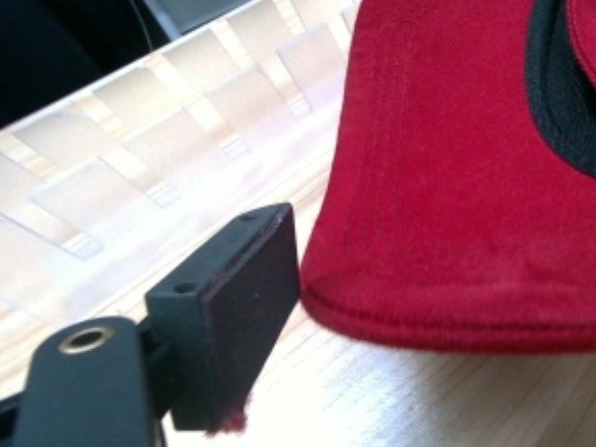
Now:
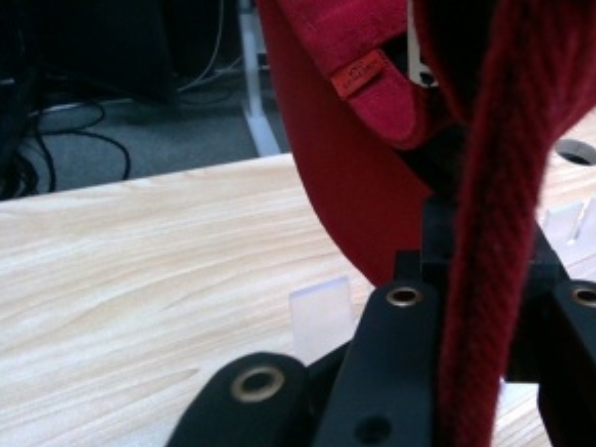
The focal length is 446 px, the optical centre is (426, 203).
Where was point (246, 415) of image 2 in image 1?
on the gripper
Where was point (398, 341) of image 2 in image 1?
on the gripper
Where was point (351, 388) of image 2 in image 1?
on the gripper
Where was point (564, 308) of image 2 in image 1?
on the gripper
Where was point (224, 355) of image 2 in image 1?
[102, 168]
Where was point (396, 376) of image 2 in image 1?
on the gripper
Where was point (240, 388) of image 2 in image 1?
on the gripper
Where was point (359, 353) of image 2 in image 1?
on the gripper
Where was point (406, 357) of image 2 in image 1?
on the gripper
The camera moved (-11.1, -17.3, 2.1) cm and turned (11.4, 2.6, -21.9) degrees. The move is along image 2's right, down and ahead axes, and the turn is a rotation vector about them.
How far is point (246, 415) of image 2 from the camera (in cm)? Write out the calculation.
Same point in image 1: it moves with the camera, so can't triangulate
Depth by eye ≈ 5.2 cm
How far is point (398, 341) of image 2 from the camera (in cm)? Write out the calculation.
Same point in image 1: it moves with the camera, so can't triangulate
Depth by eye ≈ 6.5 cm
